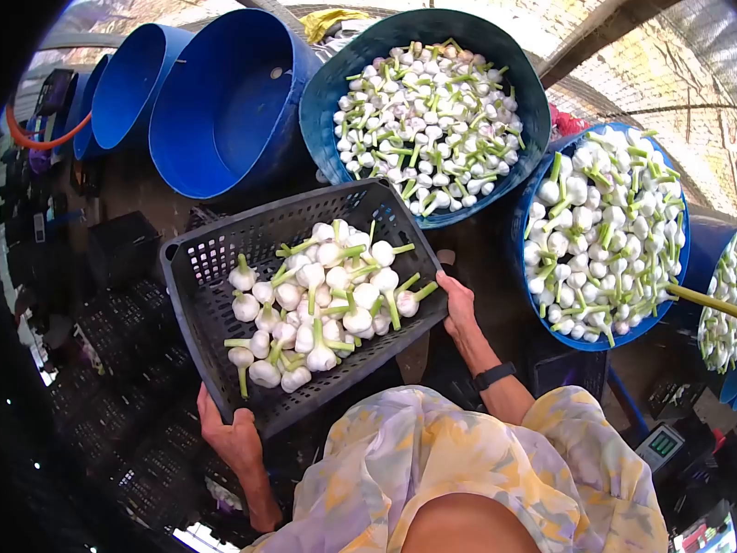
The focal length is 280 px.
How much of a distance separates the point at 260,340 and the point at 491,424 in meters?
0.422

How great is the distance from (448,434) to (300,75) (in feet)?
2.556

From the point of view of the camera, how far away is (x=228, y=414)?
292 millimetres

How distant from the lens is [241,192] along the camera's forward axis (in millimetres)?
785

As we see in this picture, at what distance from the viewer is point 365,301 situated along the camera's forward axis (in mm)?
542

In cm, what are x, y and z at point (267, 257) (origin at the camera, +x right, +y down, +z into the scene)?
(-21.5, -4.2, 57.5)

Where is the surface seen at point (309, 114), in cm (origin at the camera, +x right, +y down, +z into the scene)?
(-16.3, -42.2, 64.3)

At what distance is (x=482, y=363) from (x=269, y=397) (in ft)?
1.274

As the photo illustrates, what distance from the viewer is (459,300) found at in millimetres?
468

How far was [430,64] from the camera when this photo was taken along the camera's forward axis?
662 mm

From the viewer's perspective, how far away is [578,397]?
0.249 m

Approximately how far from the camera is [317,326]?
1.568 ft

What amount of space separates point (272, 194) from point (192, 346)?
780 millimetres

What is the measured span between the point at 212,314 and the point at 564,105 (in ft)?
4.294

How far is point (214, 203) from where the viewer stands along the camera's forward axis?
0.775m

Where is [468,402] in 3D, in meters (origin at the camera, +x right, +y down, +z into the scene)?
(0.150, 0.194, 0.386)

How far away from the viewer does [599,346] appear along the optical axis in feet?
1.932

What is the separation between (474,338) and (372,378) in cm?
32.8
